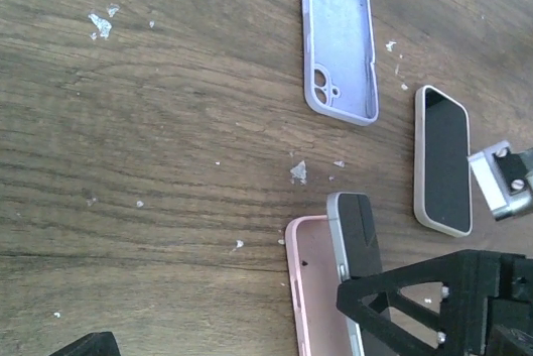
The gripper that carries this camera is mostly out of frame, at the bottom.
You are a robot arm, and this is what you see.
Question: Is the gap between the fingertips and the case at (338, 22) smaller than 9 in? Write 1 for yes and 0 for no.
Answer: 0

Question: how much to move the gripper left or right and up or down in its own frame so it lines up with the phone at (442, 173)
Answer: right: 5.5 in / down: 2.3 in

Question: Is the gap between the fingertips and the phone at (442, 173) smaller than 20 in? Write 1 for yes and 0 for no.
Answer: 1

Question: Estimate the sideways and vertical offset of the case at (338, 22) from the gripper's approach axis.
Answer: right: 1.3 in / up: 3.0 in

